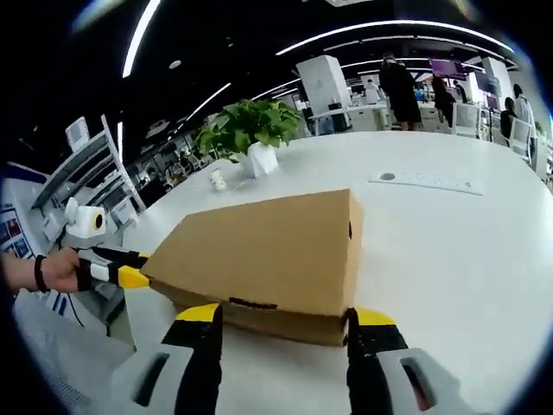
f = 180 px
> Estimate depth: point [336, 370]. Give it in inches. Leave out the unit.
4.8
> Estimate depth: point [268, 267]. Give it in inches. Leave out the unit.
5.2
> Estimate depth: point [367, 211]. Give it in inches. Leave out the unit.
11.8
> Estimate depth: point [204, 201]. Give it in inches. Leave out the unit.
26.7
